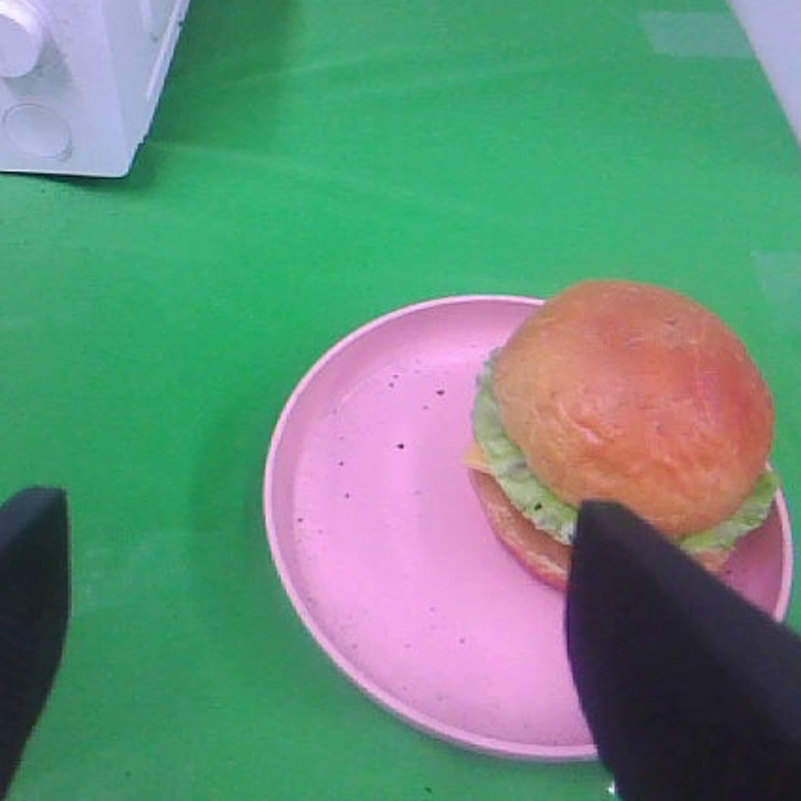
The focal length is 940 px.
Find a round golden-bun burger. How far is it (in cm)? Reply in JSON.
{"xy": [628, 430], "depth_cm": 32.4}
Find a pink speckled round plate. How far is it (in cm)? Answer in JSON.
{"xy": [404, 556], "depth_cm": 39.5}
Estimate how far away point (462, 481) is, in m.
0.42
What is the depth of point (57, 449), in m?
0.43
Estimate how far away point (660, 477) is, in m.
0.32
